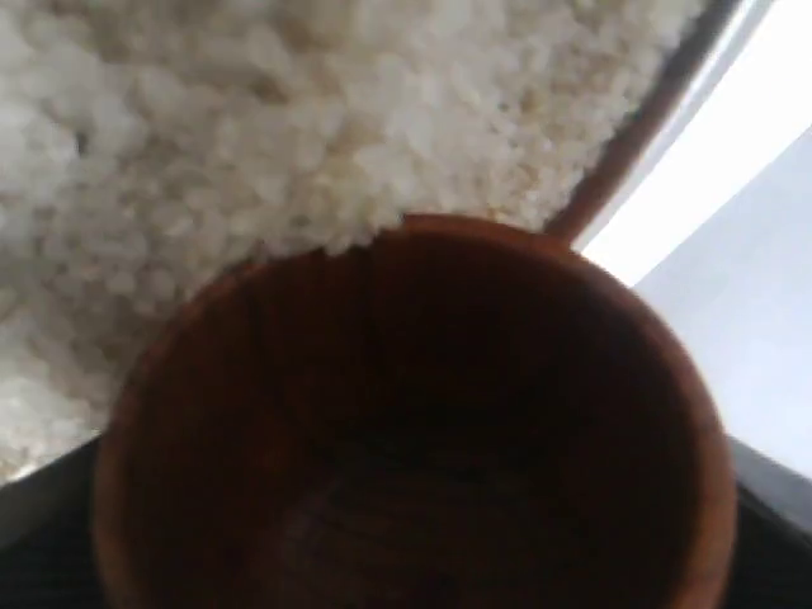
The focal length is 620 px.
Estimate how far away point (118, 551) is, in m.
0.066
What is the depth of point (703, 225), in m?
0.450
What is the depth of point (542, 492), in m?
0.108
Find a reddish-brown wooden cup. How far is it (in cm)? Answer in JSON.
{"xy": [419, 433], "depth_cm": 11.6}
